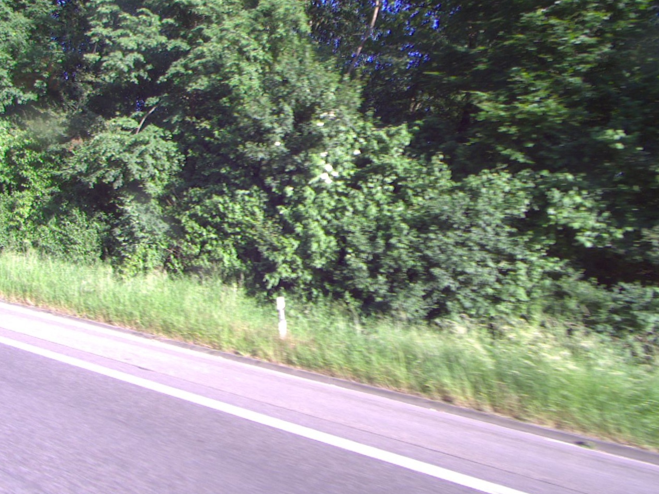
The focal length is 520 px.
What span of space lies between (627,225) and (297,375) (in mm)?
6802

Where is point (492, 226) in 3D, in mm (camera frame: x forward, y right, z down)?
(11194, 3310, -401)

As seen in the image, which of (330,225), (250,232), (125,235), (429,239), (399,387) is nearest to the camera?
(399,387)

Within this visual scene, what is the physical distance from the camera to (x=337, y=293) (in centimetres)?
1294

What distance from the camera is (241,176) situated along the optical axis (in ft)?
46.2

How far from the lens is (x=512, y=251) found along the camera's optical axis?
1077 cm

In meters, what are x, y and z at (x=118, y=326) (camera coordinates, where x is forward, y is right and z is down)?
(10.56, -4.53, 1.65)

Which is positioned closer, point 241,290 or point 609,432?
point 609,432

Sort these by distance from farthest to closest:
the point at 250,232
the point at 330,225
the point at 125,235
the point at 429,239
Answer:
the point at 125,235 → the point at 250,232 → the point at 330,225 → the point at 429,239

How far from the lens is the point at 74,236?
16.4 metres

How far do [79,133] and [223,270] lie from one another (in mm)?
8007

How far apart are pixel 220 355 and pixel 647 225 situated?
8.29m

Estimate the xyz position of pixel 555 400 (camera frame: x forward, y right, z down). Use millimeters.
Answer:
(7388, 3055, 2034)

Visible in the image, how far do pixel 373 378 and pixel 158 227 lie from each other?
30.1 feet

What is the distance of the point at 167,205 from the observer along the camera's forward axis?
51.6ft

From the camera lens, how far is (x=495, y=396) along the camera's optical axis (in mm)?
7745

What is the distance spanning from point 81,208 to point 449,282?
490 inches

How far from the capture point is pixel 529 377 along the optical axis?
7854 mm

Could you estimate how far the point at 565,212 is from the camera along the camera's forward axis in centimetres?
1059

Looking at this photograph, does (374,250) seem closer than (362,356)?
No

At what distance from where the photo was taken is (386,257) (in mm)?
11656

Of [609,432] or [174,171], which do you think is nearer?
[609,432]

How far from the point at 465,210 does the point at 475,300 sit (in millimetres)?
1790
